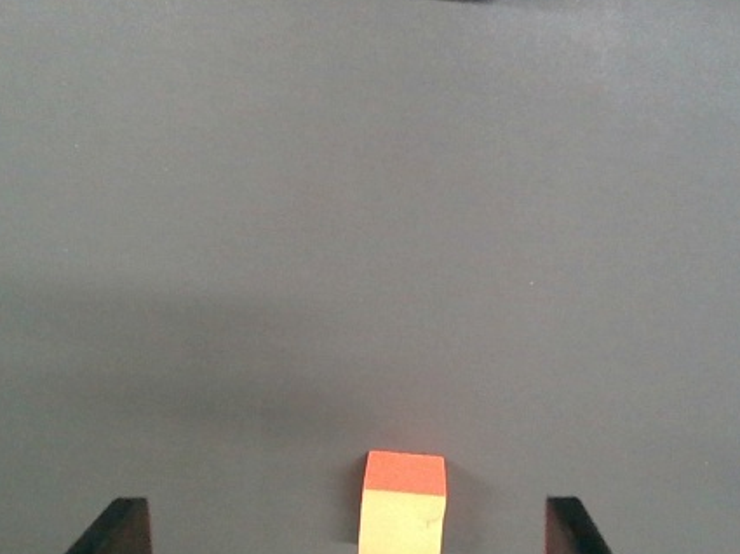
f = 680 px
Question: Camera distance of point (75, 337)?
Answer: ~53.5 centimeters

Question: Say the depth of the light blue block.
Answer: I can't find the light blue block in this picture.

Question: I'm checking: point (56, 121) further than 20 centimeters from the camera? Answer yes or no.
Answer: yes

